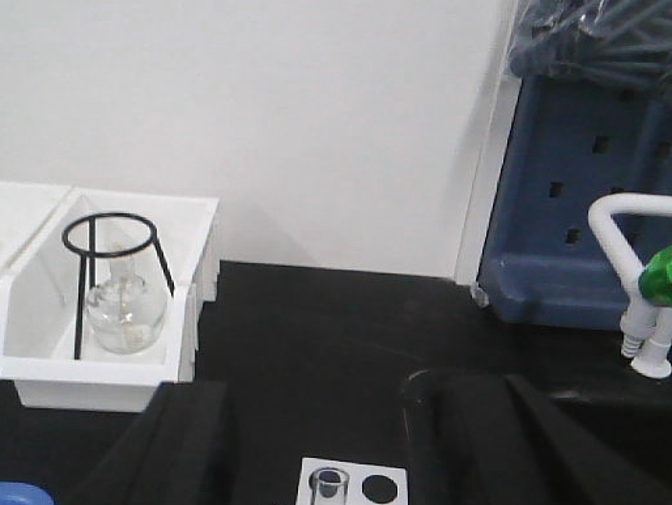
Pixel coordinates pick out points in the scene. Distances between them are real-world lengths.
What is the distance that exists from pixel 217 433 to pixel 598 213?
0.54m

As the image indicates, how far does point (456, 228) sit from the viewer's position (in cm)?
78.9

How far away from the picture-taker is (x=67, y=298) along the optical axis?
644 millimetres

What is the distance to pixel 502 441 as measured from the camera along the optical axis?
9.5cm

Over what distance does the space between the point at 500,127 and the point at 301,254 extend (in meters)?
0.28

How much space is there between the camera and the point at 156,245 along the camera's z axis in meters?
0.60

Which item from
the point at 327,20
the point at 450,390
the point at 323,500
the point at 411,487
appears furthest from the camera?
the point at 327,20

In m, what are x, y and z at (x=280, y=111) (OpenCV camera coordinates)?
(-0.062, -0.156, 0.718)

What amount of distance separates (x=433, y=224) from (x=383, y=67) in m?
0.20

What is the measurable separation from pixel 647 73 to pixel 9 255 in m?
0.60

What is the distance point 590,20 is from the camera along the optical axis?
1.900 ft

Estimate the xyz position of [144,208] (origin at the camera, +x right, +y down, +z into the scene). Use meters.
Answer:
(-0.205, -0.047, 0.698)

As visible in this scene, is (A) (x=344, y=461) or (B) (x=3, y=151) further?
(B) (x=3, y=151)

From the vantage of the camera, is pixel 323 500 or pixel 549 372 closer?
pixel 323 500

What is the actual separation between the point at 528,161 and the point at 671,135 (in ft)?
0.49

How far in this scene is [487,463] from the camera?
0.09m

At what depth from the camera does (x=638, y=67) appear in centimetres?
60.5

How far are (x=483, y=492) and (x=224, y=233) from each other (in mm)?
729

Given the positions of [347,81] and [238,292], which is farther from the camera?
[238,292]

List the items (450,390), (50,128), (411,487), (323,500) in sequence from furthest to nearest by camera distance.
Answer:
(50,128), (411,487), (323,500), (450,390)

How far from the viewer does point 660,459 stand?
66.0 centimetres

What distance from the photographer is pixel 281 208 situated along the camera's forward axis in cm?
77.8

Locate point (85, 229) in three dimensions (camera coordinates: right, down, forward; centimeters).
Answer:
(-23.2, -2.1, 60.4)
